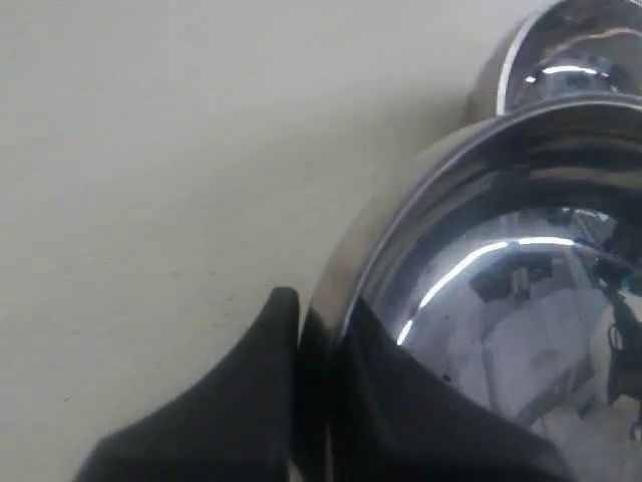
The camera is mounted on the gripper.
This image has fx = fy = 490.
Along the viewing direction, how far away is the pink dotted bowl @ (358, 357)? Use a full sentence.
No pink dotted bowl in view, so I can't say.
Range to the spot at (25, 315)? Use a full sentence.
Measured from the camera, the spot at (25, 315) is 212 mm away.
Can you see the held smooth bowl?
yes
